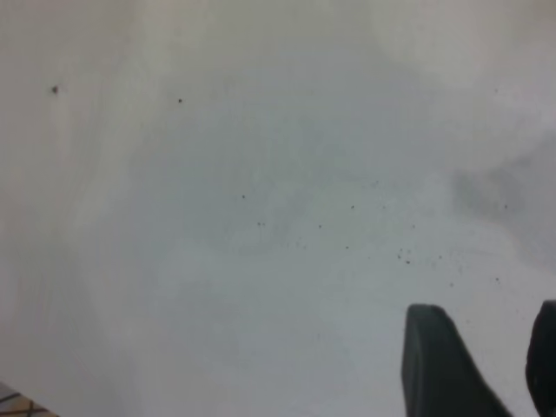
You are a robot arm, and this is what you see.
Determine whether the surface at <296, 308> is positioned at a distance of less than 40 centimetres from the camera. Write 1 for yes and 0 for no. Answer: 1
